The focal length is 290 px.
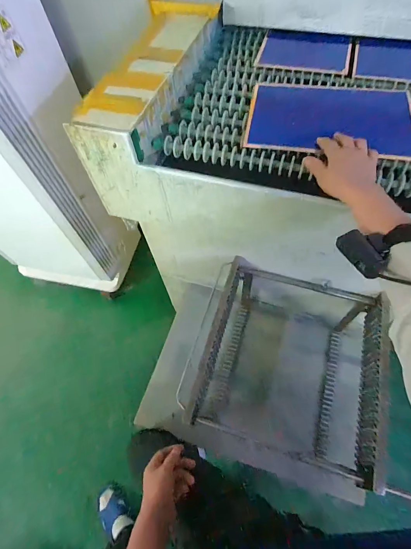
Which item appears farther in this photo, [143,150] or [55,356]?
[55,356]

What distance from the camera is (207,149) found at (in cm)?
61.4

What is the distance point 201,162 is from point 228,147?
0.062 meters

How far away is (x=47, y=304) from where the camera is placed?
1.608 meters

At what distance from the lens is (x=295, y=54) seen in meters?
0.789

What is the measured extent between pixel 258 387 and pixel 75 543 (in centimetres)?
109.2

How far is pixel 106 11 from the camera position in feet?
3.037

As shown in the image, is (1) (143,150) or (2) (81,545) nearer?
(1) (143,150)

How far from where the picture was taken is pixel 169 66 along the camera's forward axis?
628mm

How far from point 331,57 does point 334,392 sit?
0.878 metres

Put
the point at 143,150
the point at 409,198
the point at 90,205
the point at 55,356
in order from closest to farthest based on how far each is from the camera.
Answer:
the point at 409,198 < the point at 143,150 < the point at 90,205 < the point at 55,356

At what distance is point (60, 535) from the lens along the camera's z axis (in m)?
1.188

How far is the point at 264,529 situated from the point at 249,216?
0.577 meters

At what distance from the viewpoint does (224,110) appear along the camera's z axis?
676 millimetres

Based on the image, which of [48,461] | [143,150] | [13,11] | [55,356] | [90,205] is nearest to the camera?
[143,150]

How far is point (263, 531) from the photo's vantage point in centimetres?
51.0

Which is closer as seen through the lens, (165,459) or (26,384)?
(165,459)

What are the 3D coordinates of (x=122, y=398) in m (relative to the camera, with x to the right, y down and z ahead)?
(-0.437, 0.657, 1.557)

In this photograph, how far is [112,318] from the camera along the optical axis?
1655mm

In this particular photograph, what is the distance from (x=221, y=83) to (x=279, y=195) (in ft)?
1.274

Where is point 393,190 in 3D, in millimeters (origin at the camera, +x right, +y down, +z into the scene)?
(350, -157, 547)

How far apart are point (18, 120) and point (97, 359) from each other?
3.965 ft

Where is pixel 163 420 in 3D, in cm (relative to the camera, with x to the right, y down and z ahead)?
(-11.9, 40.8, 82.5)
